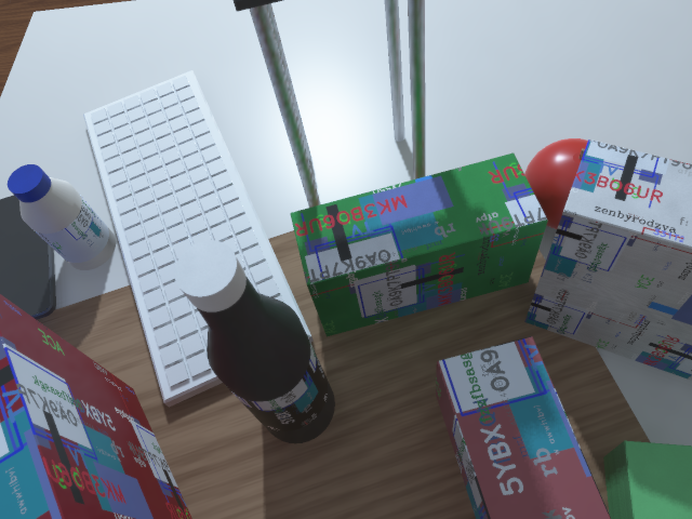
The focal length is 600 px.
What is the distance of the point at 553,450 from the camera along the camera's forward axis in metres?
0.369

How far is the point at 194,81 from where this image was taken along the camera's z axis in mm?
657

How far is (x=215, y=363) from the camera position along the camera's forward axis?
13.47 inches

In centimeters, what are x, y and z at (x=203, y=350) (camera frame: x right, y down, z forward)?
(-11.9, 7.6, 49.6)

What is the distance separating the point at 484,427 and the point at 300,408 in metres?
0.120

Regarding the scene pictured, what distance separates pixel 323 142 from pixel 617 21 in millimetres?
345

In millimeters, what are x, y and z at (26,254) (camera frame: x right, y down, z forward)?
(-310, -5, 575)

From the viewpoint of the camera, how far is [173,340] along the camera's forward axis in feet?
1.644

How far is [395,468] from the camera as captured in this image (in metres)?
0.446

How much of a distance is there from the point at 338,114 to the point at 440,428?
0.340m

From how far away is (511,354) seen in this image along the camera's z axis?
40.1 cm

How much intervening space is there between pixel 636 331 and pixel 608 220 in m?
0.125

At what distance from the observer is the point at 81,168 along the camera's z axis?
25.01 inches

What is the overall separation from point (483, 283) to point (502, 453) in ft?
0.507

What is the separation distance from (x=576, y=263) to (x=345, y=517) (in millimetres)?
242

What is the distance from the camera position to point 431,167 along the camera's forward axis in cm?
58.1

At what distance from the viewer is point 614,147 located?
0.367 metres

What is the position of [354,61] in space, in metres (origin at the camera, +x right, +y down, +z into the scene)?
(0.009, -0.221, 0.665)
